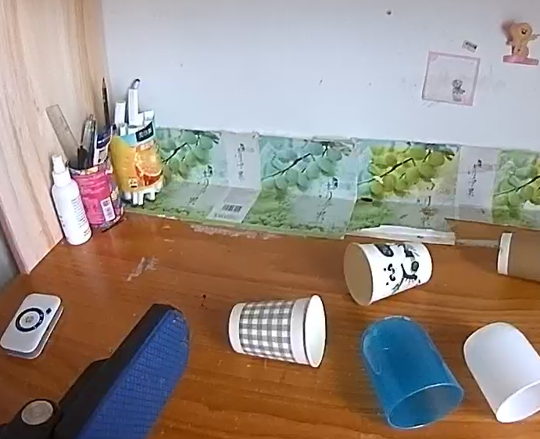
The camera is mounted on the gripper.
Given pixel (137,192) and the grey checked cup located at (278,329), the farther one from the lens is pixel (137,192).
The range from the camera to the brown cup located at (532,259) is 20.0 inches.
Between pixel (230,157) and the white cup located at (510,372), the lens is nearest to the white cup located at (510,372).
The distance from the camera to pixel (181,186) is 32.2 inches.
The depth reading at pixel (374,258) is 20.4 inches.
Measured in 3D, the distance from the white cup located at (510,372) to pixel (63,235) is 25.4 inches.
